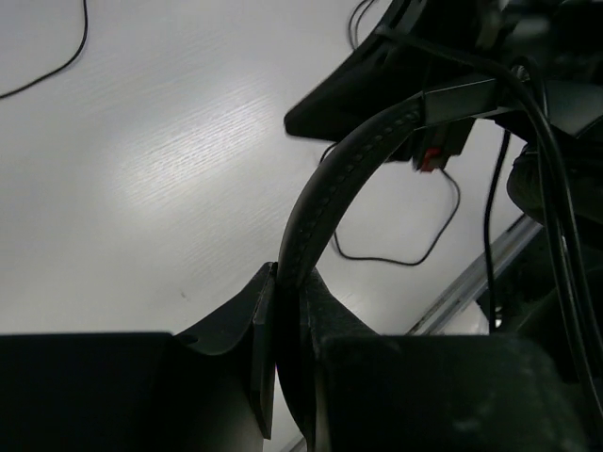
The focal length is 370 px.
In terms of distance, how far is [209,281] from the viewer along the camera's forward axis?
1.228 ft

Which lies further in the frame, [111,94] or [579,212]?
[111,94]

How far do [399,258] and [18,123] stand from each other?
423 millimetres

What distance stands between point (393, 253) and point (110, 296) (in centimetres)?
31.8

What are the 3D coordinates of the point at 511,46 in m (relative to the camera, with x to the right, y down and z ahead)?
(0.086, -0.077, 0.151)

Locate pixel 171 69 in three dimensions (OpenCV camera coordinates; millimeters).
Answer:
(-140, -172, 387)

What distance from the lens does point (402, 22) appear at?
0.576 feet

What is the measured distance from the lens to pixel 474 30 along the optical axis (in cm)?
15.4

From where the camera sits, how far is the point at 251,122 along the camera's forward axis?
413 millimetres

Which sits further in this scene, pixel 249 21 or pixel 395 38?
pixel 249 21

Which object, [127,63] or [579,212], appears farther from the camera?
[127,63]

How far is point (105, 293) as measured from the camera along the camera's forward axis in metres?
0.338

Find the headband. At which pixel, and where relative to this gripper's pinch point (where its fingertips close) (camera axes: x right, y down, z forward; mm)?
(325,193), offset (12, -28, -39)

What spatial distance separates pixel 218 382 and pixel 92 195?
0.353m

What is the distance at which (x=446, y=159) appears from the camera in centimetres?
20.9

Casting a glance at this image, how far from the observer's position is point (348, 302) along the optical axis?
431 mm

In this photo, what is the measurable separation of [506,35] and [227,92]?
12.42 inches

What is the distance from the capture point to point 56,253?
1.071 feet
